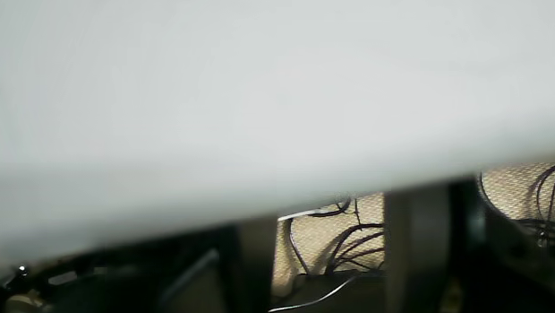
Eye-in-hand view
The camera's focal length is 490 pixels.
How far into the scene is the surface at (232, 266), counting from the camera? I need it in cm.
Maybe 9.0 centimetres.
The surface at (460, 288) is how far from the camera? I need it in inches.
Somewhere near 3.4 inches.
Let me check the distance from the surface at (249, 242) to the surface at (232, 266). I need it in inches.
0.2 inches or so.
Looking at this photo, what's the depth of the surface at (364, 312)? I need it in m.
Roughly 0.674 metres.
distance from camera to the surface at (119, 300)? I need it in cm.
The depth is 7.5 centimetres.
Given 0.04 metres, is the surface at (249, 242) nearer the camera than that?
No.
